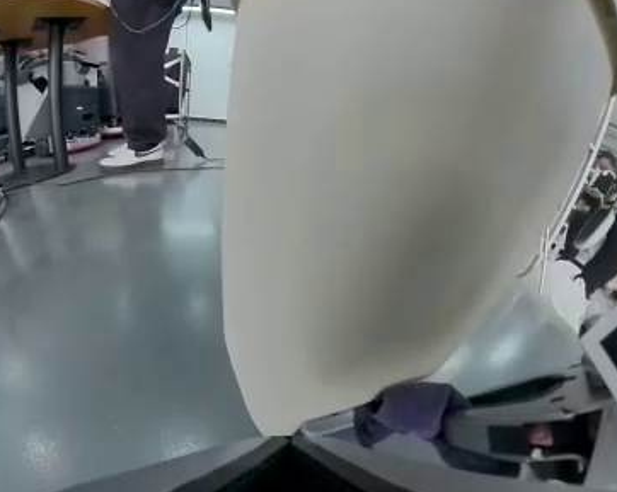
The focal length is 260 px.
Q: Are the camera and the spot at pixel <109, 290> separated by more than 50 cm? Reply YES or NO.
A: NO
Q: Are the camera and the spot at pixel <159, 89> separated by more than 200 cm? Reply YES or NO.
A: NO
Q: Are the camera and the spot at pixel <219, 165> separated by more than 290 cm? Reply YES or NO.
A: NO
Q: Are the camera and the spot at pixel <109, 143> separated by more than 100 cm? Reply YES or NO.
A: YES
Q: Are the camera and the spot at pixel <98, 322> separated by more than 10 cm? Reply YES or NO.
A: YES
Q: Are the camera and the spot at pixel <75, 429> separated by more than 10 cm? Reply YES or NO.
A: YES
